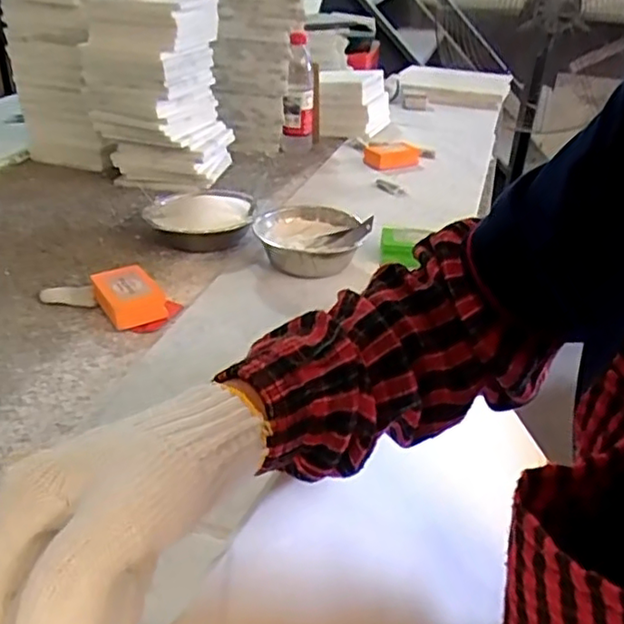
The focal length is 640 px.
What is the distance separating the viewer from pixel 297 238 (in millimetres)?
846

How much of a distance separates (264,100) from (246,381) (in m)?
1.010

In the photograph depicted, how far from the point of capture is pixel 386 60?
177.6 cm

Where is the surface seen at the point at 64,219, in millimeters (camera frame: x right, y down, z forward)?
(-373, -140, 962)

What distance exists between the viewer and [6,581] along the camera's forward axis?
0.225 meters

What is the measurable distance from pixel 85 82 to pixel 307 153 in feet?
1.410

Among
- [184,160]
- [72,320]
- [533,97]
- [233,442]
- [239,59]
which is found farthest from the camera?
[533,97]

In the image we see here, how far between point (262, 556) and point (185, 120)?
2.792 feet

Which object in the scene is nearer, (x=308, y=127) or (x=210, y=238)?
(x=210, y=238)

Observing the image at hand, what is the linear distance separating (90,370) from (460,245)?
1.385ft

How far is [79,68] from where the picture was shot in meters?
1.069

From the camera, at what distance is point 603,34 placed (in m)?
2.483

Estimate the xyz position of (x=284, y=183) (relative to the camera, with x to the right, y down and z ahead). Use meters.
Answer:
(-0.049, -0.226, 1.122)

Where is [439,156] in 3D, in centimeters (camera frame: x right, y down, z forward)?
(25.1, -30.6, 125.4)

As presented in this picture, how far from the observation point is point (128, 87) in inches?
40.38

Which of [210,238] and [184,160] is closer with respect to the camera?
[210,238]

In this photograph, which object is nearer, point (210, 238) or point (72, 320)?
point (72, 320)

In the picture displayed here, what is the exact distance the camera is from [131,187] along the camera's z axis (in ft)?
3.556

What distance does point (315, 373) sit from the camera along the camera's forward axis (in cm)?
30.8

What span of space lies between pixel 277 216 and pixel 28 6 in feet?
2.029

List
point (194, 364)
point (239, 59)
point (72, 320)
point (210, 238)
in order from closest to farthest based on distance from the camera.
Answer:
1. point (194, 364)
2. point (72, 320)
3. point (210, 238)
4. point (239, 59)

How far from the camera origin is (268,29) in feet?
3.691

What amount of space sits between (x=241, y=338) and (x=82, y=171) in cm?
63.7
